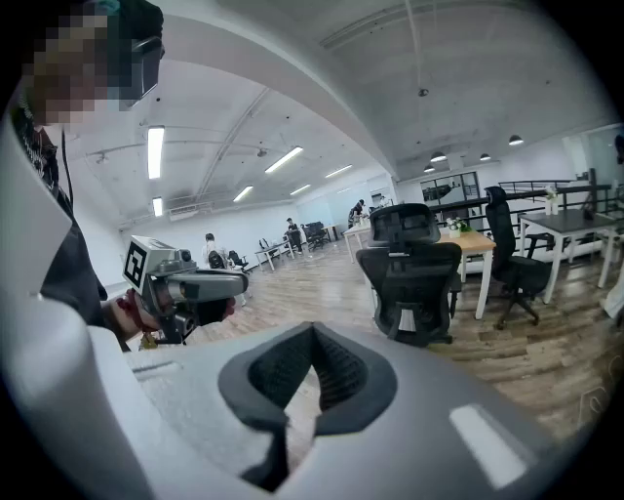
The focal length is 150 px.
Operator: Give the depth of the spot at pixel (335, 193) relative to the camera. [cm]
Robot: Roughly 625cm.
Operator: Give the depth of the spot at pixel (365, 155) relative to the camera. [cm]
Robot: Roughly 552cm.
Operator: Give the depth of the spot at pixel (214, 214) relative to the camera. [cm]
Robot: Roughly 508cm.
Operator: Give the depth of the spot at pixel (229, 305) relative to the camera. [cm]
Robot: Roughly 21cm.
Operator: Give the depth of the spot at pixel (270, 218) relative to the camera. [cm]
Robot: Roughly 649cm.
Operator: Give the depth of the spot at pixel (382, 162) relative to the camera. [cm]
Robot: Roughly 313cm.
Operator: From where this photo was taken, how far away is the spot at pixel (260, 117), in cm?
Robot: Looks like 242cm.
